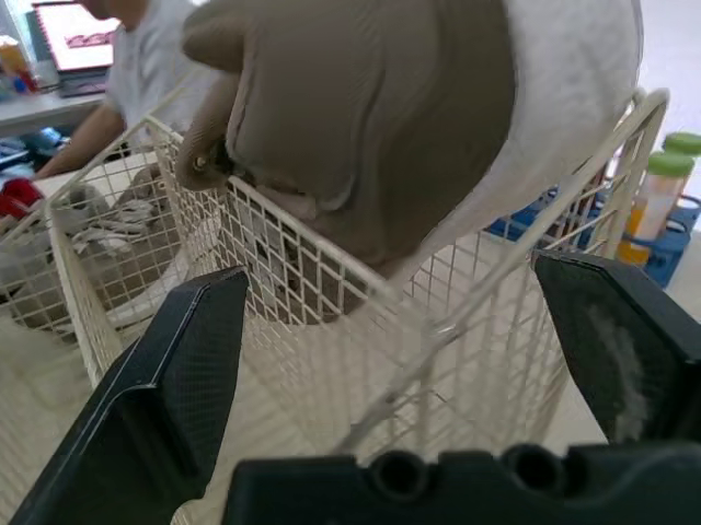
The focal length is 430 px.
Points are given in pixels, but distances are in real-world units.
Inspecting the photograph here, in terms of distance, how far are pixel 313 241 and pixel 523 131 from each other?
0.075m

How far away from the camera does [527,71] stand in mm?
114

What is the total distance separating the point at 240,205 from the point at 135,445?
14.1 cm

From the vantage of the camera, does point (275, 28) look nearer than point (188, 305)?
No

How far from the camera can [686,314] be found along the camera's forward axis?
67 millimetres

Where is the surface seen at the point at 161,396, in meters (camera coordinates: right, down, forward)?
(-0.027, 0.019, 0.060)

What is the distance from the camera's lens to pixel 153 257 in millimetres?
362

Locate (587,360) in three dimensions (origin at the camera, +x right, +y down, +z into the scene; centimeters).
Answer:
(4.5, 1.9, 8.0)

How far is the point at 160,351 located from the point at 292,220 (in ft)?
0.319

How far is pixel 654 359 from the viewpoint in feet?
0.209

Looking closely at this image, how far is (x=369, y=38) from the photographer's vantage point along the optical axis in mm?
114

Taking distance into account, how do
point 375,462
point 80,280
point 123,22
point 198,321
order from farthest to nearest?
point 123,22
point 80,280
point 198,321
point 375,462

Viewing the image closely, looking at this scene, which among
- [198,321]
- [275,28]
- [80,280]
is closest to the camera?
[198,321]

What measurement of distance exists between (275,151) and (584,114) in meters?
0.095

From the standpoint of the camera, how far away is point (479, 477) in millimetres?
50

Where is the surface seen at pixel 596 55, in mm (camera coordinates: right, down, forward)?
(70, -59, 119)

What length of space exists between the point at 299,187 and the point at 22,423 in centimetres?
29.6

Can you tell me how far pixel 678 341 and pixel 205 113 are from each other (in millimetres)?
152

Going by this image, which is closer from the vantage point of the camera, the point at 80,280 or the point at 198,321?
the point at 198,321

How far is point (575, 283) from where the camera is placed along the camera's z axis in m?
0.086

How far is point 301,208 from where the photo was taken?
0.154m

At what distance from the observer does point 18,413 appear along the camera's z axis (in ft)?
0.997

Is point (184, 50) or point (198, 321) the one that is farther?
point (184, 50)
